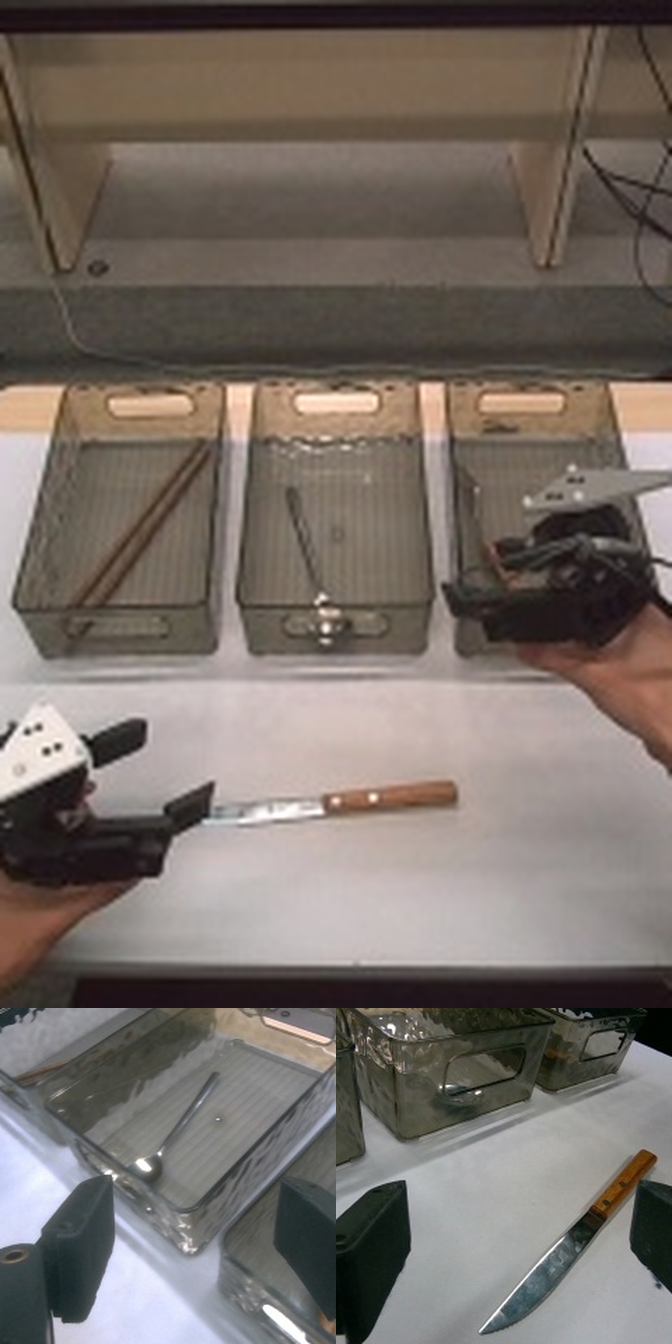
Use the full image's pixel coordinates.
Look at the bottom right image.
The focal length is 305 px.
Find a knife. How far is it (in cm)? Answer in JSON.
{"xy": [571, 1244], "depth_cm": 18.6}
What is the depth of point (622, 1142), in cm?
28.3
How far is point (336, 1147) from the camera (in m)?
0.188
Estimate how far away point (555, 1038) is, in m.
0.295
